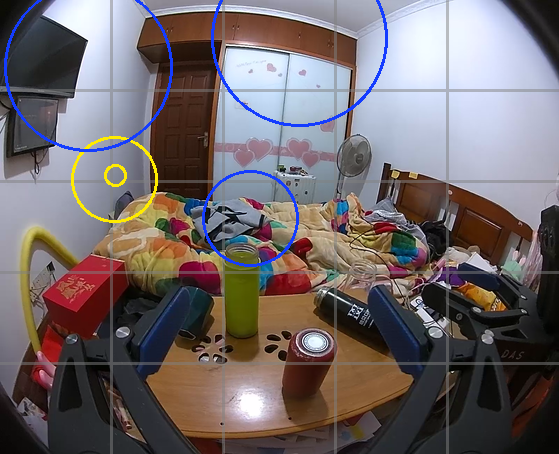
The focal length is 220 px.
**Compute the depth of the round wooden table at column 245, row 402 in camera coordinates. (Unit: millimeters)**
244 mm

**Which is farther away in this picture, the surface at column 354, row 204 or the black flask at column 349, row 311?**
the surface at column 354, row 204

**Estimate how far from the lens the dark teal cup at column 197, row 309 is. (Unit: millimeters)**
358 mm

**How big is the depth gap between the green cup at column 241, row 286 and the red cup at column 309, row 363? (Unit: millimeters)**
121 mm

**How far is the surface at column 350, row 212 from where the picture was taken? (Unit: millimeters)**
1147 mm

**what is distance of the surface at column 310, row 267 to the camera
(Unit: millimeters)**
829 mm

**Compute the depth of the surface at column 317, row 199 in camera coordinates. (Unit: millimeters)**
2563 mm

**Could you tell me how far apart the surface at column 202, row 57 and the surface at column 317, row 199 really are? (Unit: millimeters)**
2415 mm

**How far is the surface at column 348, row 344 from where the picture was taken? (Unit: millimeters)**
379 mm

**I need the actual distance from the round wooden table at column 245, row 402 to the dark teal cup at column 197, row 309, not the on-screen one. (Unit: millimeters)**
190 mm

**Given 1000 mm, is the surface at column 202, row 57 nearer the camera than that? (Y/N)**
N

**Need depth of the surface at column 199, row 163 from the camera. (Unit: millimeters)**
2672 mm

